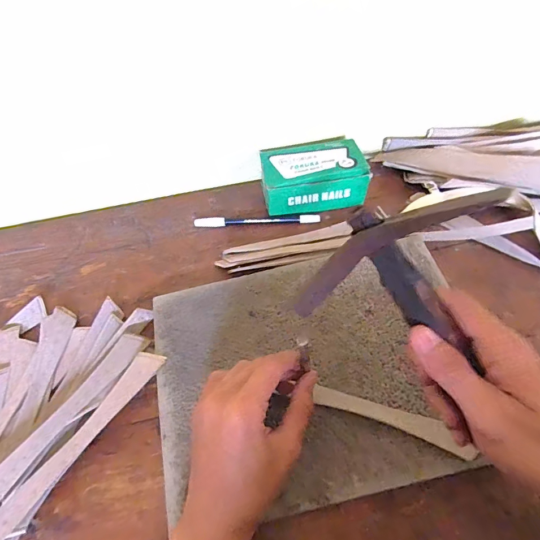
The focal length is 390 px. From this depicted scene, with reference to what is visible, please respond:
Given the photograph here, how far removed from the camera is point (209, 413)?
268 millimetres

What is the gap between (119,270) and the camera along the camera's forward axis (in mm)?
447

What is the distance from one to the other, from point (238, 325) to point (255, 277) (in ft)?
0.190

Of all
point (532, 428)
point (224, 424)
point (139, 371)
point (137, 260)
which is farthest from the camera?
point (137, 260)

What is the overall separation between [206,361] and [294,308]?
3.85 inches

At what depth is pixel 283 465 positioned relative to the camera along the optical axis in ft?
0.864

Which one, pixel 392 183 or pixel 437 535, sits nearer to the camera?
pixel 437 535

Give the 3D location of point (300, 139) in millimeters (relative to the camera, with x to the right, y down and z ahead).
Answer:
(75, -324, 964)

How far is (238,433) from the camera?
25.5 centimetres

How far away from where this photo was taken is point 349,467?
310mm

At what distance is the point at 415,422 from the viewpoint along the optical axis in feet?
1.051

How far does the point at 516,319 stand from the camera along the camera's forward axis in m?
0.388

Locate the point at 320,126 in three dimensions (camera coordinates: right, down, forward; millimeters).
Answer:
(124, -352, 953)

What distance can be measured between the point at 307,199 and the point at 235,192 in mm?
100

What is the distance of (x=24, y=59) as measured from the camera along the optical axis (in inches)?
33.89

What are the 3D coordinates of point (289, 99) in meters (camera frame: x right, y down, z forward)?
(0.047, -0.408, 0.929)

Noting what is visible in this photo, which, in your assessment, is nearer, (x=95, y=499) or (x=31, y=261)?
(x=95, y=499)

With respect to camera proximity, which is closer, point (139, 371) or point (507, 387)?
point (507, 387)

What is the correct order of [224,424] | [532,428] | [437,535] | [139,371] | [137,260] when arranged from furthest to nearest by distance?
[137,260] > [139,371] > [437,535] > [224,424] > [532,428]

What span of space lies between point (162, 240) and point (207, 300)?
0.379 ft

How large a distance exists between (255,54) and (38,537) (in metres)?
0.908

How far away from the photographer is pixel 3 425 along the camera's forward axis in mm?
346

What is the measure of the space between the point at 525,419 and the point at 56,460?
1.108 feet
